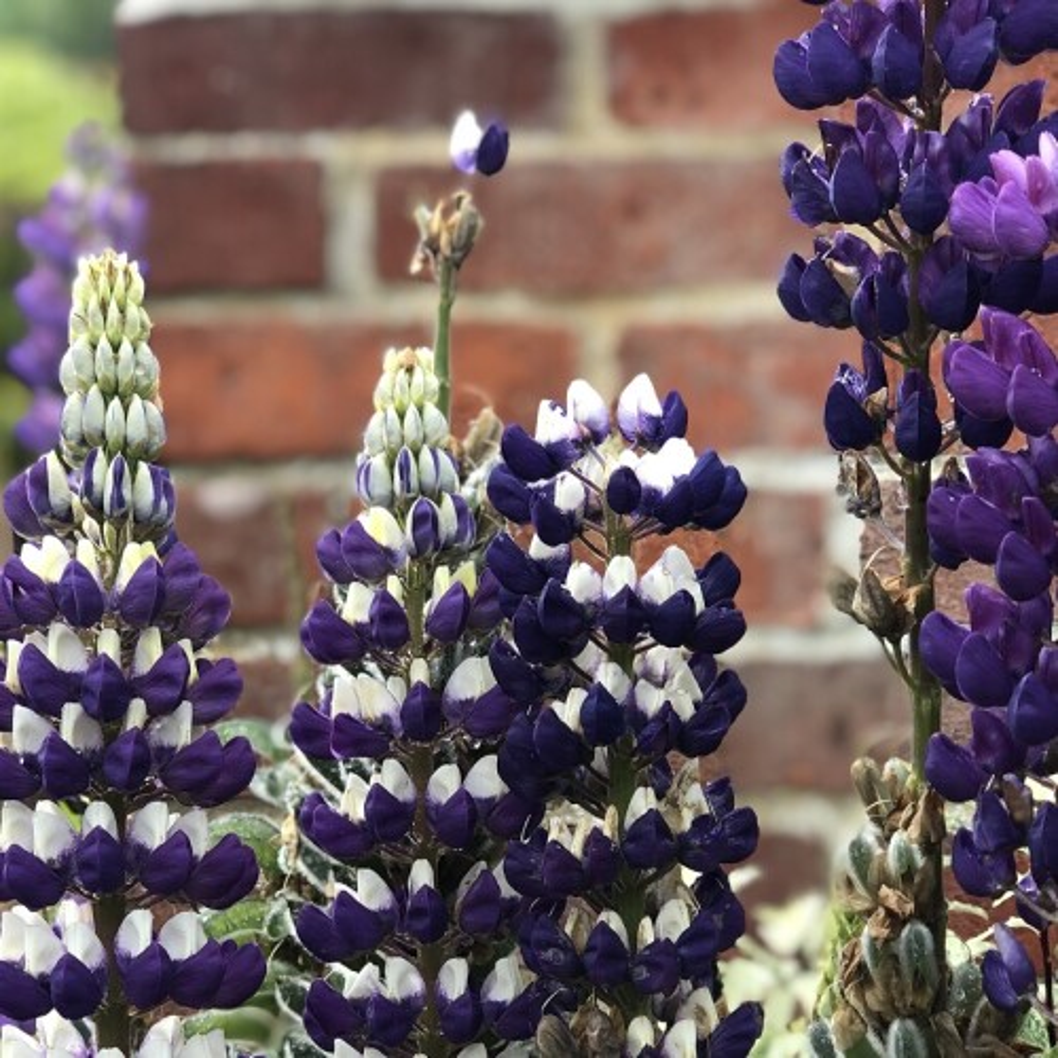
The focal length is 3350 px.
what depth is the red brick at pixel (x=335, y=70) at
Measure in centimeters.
181
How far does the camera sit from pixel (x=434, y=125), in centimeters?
181
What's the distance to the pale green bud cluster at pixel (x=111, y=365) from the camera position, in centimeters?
90
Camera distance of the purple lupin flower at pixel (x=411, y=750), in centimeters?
92
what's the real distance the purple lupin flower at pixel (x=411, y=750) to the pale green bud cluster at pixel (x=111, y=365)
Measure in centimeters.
13
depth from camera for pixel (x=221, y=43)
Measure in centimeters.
181
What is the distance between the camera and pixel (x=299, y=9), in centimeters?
180
